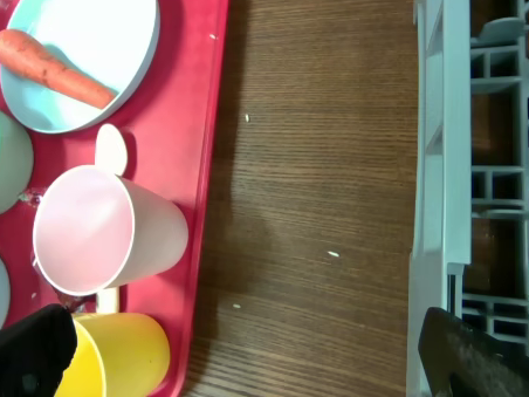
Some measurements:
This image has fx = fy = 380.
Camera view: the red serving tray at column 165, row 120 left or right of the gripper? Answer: Left
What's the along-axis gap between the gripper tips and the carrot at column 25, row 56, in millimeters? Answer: 286 millimeters
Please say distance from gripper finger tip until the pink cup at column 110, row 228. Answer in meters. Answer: 0.210 meters
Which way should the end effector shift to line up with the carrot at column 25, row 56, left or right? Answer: Left
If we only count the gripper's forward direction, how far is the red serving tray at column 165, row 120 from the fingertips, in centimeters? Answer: 23.7 centimeters
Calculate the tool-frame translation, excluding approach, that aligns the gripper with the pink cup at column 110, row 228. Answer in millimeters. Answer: 99 millimeters left / 75 millimeters down
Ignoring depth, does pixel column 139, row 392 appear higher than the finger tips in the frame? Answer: No
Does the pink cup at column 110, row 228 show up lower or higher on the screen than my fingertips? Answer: Higher
